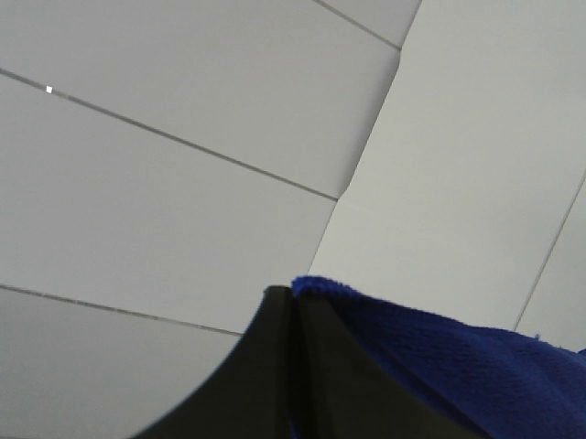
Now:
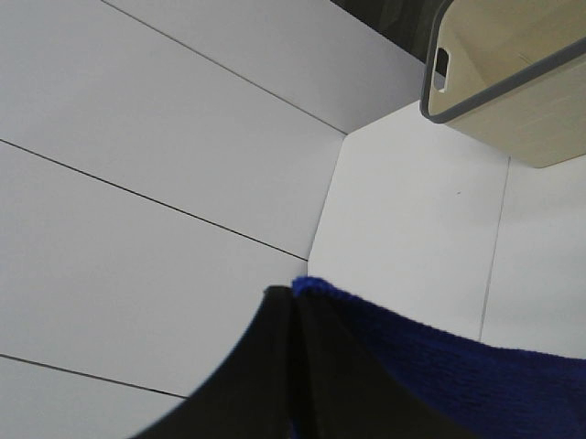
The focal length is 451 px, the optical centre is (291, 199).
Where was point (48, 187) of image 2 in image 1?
out of view
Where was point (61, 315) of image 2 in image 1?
[150, 79]
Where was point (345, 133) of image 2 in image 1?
out of view
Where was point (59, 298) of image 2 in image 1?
[147, 61]
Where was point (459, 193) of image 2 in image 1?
out of view
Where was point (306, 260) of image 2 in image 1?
[397, 51]
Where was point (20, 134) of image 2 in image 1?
out of view
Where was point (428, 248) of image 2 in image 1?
[560, 25]
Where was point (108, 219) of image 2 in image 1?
out of view
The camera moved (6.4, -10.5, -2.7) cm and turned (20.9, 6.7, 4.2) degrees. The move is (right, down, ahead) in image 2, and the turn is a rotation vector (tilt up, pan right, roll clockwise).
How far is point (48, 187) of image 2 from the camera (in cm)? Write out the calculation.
Same point in image 1: out of view, so can't triangulate
Depth by eye ≈ 87.4 cm
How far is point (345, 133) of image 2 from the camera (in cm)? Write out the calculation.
Same point in image 1: out of view, so can't triangulate
Depth by eye ≈ 124.7 cm
